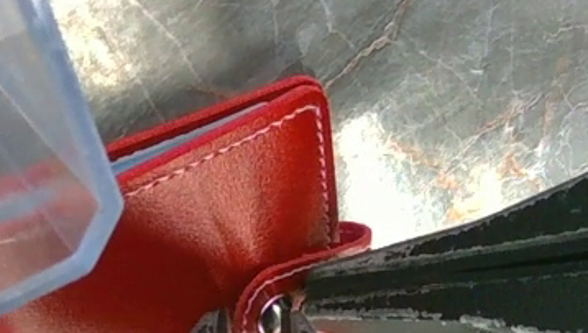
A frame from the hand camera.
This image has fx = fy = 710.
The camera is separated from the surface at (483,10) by 0.17m.
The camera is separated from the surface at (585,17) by 0.20m.
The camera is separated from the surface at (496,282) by 0.12m.
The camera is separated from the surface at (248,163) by 0.14m.
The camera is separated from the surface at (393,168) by 0.18m.
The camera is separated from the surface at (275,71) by 0.15m.
